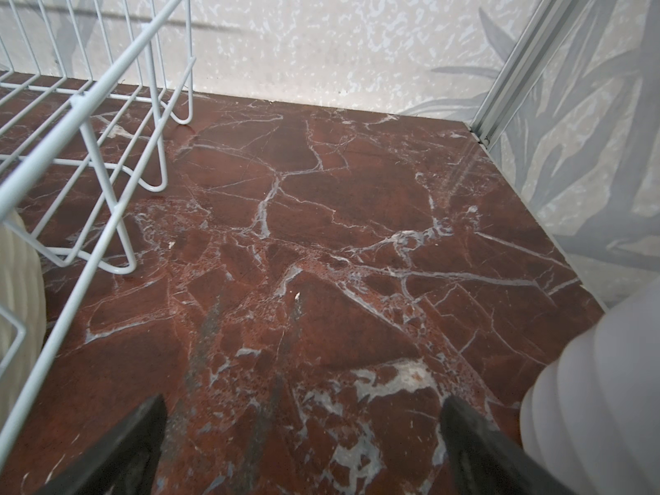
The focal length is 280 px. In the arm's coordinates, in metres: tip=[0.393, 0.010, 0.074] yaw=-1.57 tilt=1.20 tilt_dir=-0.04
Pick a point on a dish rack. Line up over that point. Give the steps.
Dish rack: pixel (10, 193)
Where the gripper would land: (288, 445)
Error right in the picture ≈ -0.083 m
Error up in the picture ≈ 0.033 m
Picture right, in the arm's axes = (cos(yaw), sin(yaw)) = (cos(-1.57), sin(-1.57)) = (0.001, -1.000)
Picture up, in the arm's axes = (-sin(yaw), cos(yaw)) = (1.000, 0.001)
Move = error right × picture right + error up × picture up = -0.083 × (0.001, -1.000) + 0.033 × (1.000, 0.001) = (0.033, 0.083) m
Target = tip + move = (0.393, 0.010) + (0.033, 0.083) = (0.426, 0.093) m
Length of the move = √(0.033² + 0.083²) = 0.089 m
Lined up before the move (within 0.02 m)? 0.089 ≥ 0.02, so no
